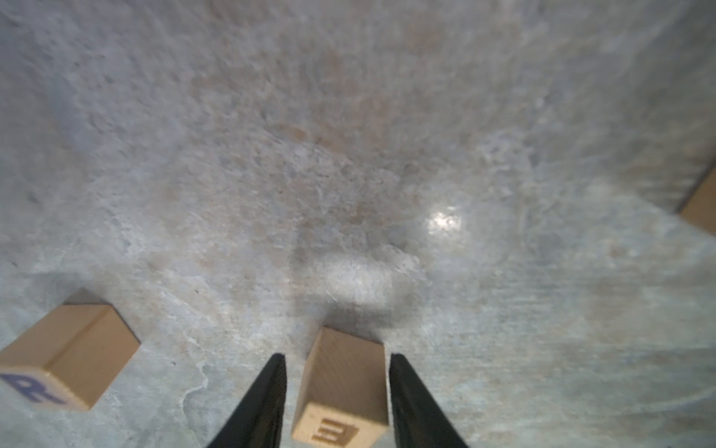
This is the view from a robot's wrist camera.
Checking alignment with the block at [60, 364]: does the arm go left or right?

Left.

